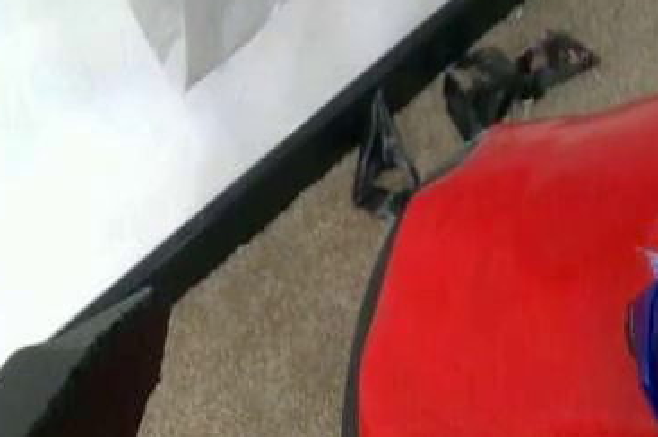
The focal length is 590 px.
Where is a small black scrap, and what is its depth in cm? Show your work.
Pixel: (486, 81)
Endpoints: (449, 108), (570, 36)
Apparent size = sqrt((570 - 449)^2 + (108 - 36)^2) = 141 px
Actual size: about 11.8 cm
Distance from the camera = focal length * actual size / apparent size = 590 * 11.8 / 141 = 49.4 cm
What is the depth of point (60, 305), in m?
0.388
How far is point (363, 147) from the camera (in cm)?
47.3
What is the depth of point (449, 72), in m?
0.507
